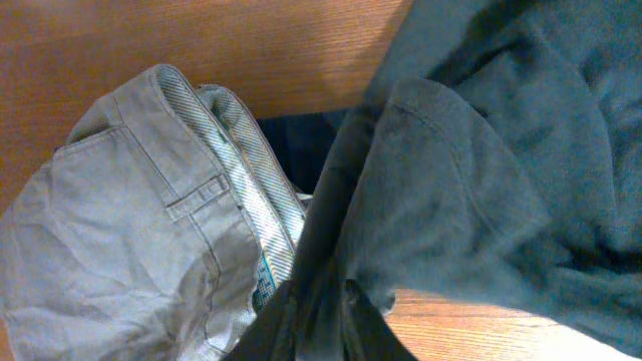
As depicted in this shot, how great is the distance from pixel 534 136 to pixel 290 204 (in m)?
0.17

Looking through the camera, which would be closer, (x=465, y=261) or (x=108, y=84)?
(x=465, y=261)

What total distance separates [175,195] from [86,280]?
91mm

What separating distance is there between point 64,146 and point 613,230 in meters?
0.35

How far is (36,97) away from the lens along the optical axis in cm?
37.2

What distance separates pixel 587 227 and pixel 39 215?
0.37 metres

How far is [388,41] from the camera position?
25.8 cm

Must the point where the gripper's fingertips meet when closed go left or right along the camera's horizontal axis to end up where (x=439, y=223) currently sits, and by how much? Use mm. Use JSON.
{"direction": "right", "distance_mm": 78}

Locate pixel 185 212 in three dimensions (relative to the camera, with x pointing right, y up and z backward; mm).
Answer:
(-90, -20, -214)

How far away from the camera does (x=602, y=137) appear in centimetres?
20.2

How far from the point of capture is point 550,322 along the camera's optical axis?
227mm

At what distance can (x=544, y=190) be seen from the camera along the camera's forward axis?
21.2cm

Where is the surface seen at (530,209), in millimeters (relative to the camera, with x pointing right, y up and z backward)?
(136, -18, -212)

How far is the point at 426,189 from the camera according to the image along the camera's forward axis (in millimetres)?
208

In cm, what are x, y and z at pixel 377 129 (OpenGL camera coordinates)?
(3.7, 3.4, -21.7)

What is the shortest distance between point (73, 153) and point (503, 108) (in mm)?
283

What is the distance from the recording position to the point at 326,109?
27.3 cm

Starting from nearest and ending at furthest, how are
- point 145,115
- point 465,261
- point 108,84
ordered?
point 145,115, point 465,261, point 108,84

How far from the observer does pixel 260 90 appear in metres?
0.29

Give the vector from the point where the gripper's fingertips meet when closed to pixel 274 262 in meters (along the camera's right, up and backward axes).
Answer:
(-0.029, -0.016, -0.106)

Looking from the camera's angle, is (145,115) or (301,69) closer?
(145,115)

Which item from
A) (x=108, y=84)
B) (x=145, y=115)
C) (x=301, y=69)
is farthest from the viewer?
(x=108, y=84)

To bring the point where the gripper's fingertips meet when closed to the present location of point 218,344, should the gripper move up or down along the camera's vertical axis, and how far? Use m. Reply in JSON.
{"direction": "down", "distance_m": 0.054}

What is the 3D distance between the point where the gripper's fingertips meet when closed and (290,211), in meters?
0.13

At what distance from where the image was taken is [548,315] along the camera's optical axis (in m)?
0.22

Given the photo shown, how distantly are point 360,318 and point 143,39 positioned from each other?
367mm
